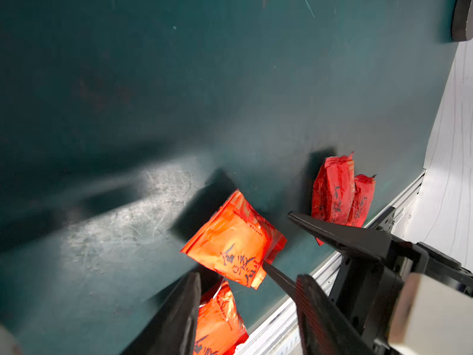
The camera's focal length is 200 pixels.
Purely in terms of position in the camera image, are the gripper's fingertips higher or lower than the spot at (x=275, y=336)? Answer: higher
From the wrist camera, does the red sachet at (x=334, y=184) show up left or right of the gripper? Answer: right
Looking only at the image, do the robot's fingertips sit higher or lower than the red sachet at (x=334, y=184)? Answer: lower
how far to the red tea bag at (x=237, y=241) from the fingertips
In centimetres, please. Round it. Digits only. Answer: 5
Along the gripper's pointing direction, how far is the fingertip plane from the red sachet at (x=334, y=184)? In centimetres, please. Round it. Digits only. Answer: 12
